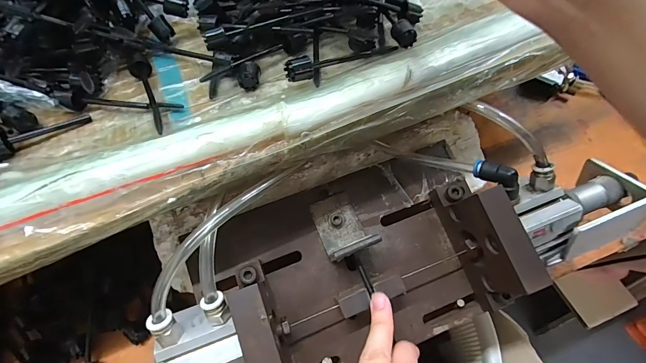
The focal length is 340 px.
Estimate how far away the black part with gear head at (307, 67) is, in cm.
23.5
